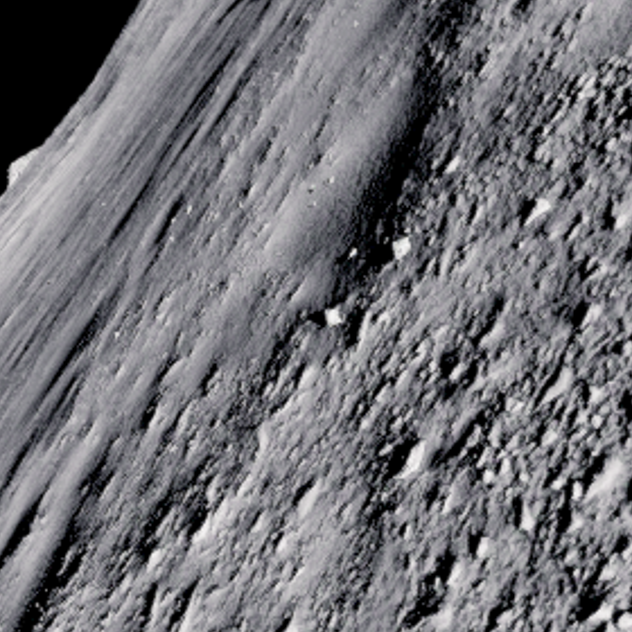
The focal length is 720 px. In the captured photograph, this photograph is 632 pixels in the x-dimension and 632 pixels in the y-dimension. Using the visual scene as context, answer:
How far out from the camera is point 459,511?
1301 millimetres

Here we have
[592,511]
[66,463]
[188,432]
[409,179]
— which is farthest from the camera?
[66,463]

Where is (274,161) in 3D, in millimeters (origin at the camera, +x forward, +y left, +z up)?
(3730, 206, 750)

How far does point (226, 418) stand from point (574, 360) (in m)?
1.41

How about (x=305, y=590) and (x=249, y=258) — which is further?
(x=249, y=258)

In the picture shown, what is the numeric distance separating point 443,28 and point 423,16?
0.98ft

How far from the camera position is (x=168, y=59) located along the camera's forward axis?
60.5 ft

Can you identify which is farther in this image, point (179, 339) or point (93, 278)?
point (93, 278)

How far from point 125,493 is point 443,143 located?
1805mm

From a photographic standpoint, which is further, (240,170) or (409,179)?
(240,170)

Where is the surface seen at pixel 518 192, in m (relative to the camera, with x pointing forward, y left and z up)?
(1.75, -0.48, 0.28)

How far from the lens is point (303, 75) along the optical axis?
4.19m

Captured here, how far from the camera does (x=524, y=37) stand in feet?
7.14

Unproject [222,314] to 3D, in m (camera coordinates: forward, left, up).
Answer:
(3.09, 0.40, -0.01)

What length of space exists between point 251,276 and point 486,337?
165 centimetres

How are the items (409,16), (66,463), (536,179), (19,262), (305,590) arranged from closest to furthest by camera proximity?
(305,590), (536,179), (409,16), (66,463), (19,262)

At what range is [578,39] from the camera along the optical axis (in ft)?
6.28

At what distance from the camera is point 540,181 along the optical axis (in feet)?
5.56

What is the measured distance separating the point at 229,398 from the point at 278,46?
12.3 feet

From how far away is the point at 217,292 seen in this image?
3319mm

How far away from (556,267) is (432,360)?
1.12 feet

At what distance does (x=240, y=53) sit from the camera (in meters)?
7.61

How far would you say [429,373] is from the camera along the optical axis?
1.62 m
